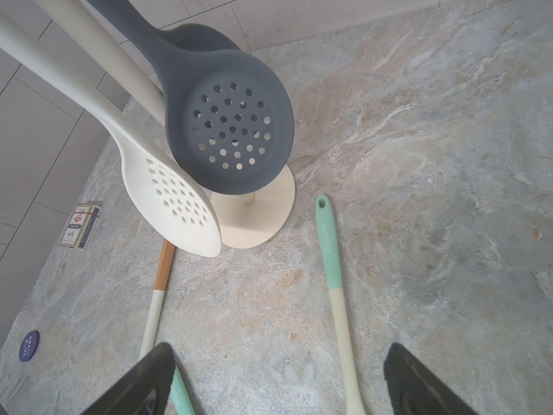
how far left-right is the mint-handled skimmer at pixel (326, 225) relative to the hand
[metres] Roughly is fine.

Right 0.06 m.

Estimate how much forward motion is left before the fingertips draw level with the mint-handled skimmer at pixel (326, 225). [metres] Roughly is fine.

0.18 m.

